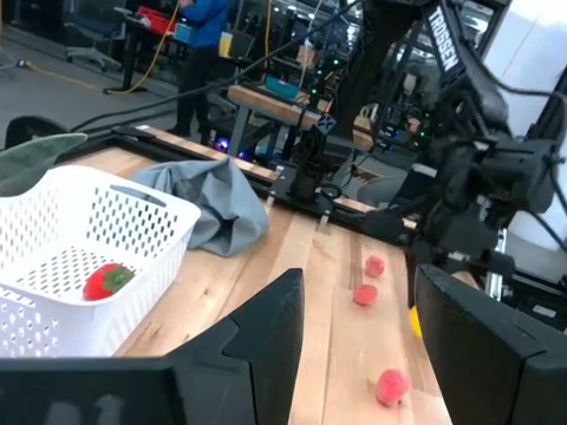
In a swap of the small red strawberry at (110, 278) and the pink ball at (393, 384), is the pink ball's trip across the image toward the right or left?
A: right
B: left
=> B
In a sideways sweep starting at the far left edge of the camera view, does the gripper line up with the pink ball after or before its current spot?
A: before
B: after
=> B
